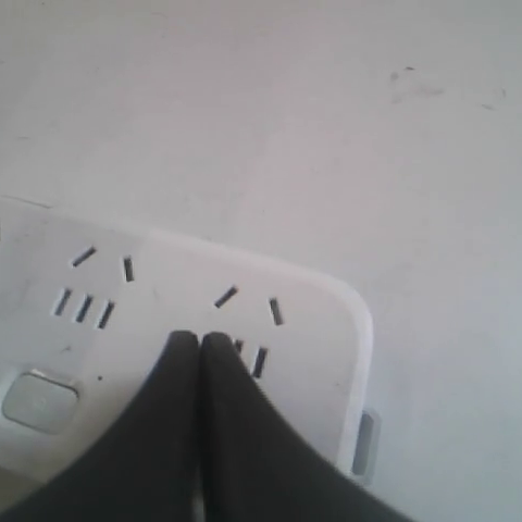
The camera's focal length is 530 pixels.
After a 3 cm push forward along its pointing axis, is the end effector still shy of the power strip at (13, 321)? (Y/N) N
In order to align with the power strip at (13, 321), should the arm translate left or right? Left
